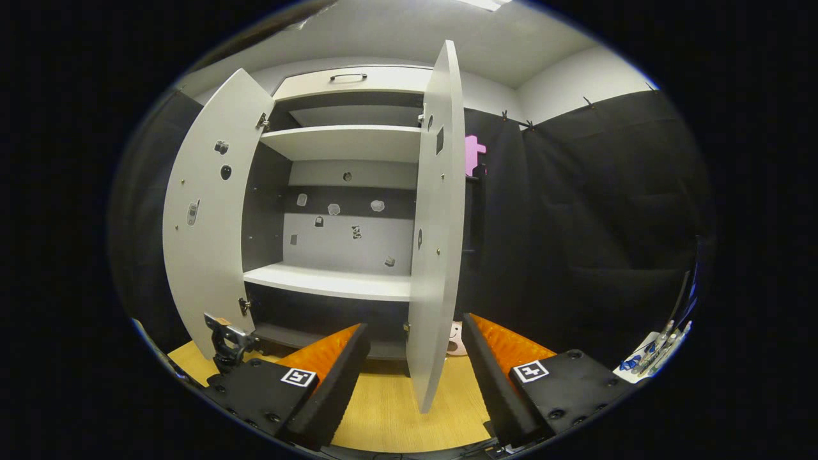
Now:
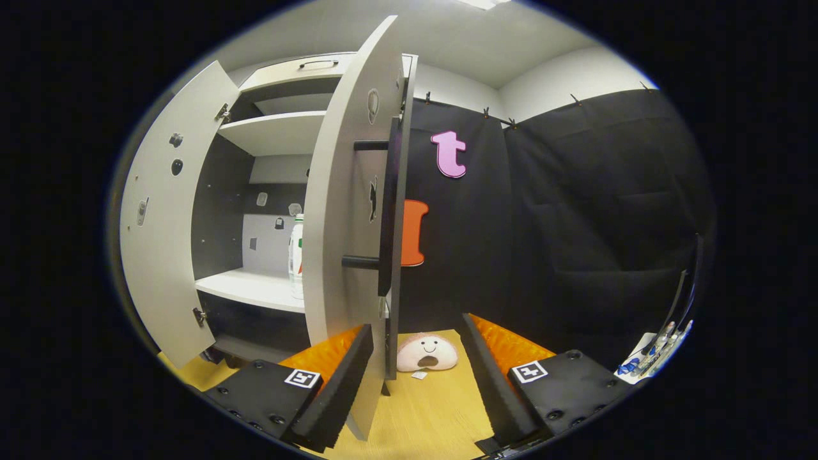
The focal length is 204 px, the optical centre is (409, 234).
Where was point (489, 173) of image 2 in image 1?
[509, 174]
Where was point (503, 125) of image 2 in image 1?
[522, 127]
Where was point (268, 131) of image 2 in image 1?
[306, 140]
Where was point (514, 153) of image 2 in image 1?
[532, 155]
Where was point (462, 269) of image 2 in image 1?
[483, 264]
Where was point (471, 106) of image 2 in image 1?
[490, 108]
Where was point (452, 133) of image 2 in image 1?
[473, 137]
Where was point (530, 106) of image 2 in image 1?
[546, 107]
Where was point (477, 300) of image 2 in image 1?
[496, 294]
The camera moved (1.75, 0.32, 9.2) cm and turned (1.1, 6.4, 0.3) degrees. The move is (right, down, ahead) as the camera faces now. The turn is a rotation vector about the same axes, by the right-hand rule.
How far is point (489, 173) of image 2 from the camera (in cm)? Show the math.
In image 1: (509, 174)
Lens distortion: too large to triangulate
Depth by eye: about 101.1 cm
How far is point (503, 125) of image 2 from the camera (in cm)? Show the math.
In image 1: (522, 127)
Lens distortion: too large to triangulate
Depth by eye: about 111.2 cm
